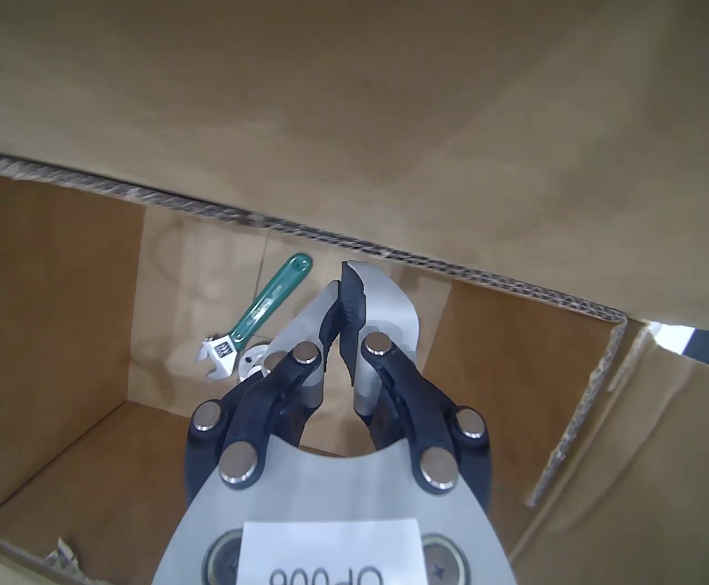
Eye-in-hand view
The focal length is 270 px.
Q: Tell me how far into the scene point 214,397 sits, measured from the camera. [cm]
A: Somewhere near 27.4 cm.
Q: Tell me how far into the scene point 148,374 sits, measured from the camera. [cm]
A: Somewhere near 27.1 cm.
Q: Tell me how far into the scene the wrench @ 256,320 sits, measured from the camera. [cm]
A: Somewhere near 25.1 cm.
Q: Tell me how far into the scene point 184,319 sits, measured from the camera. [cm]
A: Somewhere near 25.9 cm.
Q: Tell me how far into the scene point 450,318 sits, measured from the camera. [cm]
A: Somewhere near 24.0 cm.
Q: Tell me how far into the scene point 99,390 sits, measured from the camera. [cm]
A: Somewhere near 23.9 cm.
